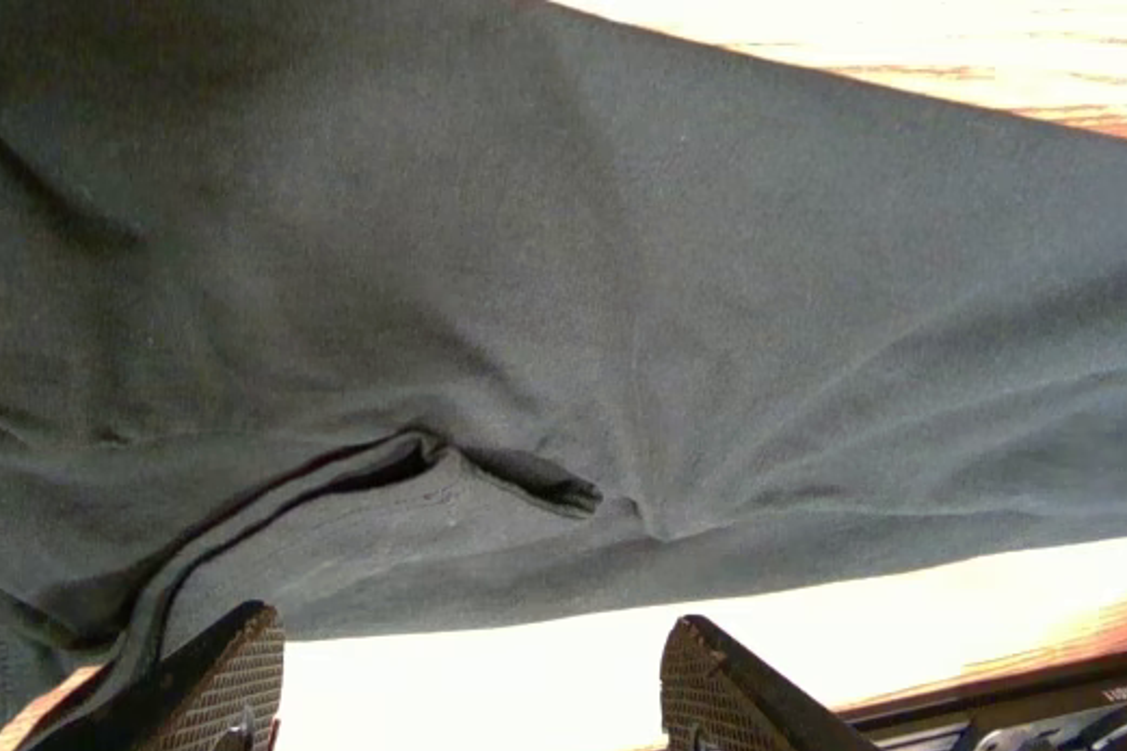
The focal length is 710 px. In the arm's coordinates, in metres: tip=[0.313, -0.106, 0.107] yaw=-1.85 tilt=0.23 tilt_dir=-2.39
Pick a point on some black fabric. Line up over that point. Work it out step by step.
Black fabric: pixel (392, 314)
Spot straight below the gripper: (392, 285)
Error right in the image ≈ 0.000 m
Error up in the image ≈ -0.009 m
Image right, in the arm's axes = (cos(yaw), sin(yaw)) = (cos(-1.85), sin(-1.85)) = (-0.276, -0.961)
Image up, in the arm's axes = (-sin(yaw), cos(yaw)) = (0.961, -0.276)
Move = error right · image right + error up · image up = 0.000 · (-0.276, -0.961) + (-0.009) · (0.961, -0.276) = (-0.009, 0.002) m
Goal = tip + move = (0.313, -0.106) + (-0.009, 0.002) = (0.304, -0.104) m
Distance to move = √((-0.009)² + 0.002²) = 0.009 m
Already lined up (within 0.02 m)? 0.009 < 0.02, so yes
